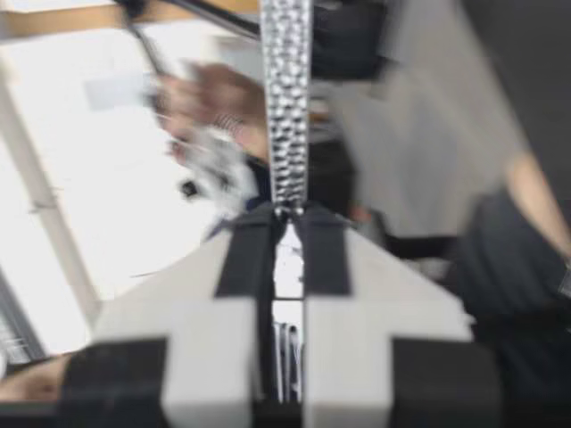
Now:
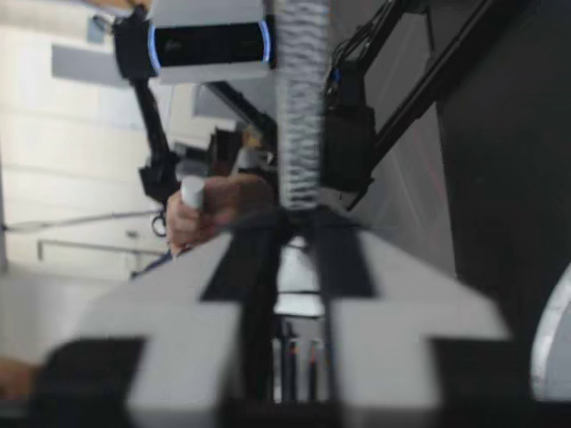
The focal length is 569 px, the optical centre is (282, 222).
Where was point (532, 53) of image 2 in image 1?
out of view
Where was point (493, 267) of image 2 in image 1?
[517, 66]
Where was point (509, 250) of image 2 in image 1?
[528, 37]
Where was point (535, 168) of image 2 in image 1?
out of view
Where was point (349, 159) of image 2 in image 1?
[350, 48]
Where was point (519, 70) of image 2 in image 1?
out of view
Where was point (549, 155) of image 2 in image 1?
out of view
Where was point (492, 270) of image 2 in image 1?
[516, 70]
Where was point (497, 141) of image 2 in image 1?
out of view
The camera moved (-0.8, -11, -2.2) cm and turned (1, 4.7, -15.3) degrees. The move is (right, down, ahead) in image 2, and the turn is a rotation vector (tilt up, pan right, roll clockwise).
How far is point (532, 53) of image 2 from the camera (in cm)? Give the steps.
Same point in image 1: out of view, so can't triangulate
Depth by eye: about 48.2 cm
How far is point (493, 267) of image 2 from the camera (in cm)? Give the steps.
Same point in image 1: (517, 66)
Lens distortion: small
With the camera's turn undone = (517, 66) rotated by (-1, -4.7, 15.3) degrees = (494, 140)
Parallax in y = 140 - 267 = -127 px
Pixels from centre = 140 - 222 = -82 px
Depth = (focal length * move down - pixels from centre * move ahead) / parallax = (569 * (-11) - (-82) * (-2.2)) / (-127) = (-6259 - 180.4) / (-127) = -6439.4 / (-127) = 50.7 cm
